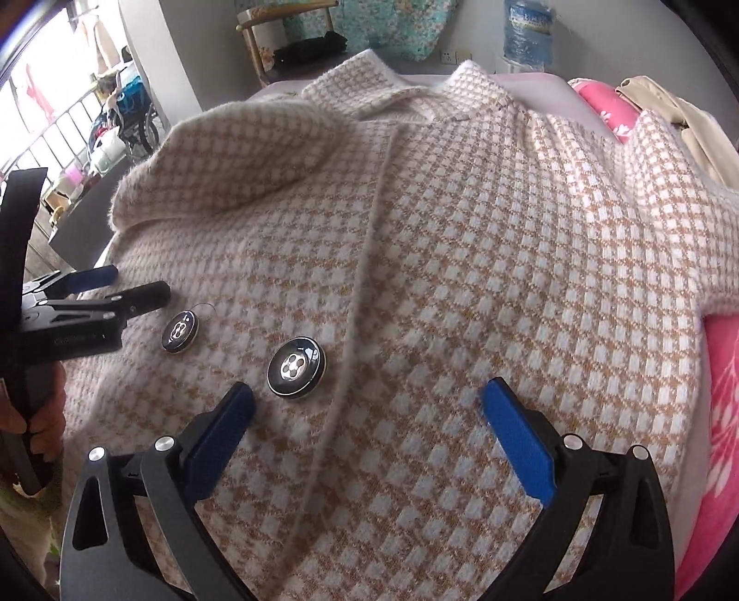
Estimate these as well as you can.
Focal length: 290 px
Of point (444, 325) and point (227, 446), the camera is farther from point (444, 325).
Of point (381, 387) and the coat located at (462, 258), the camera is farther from the coat located at (462, 258).
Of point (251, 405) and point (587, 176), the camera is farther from point (587, 176).
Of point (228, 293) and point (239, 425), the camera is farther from point (228, 293).
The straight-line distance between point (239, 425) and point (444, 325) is 10 cm.
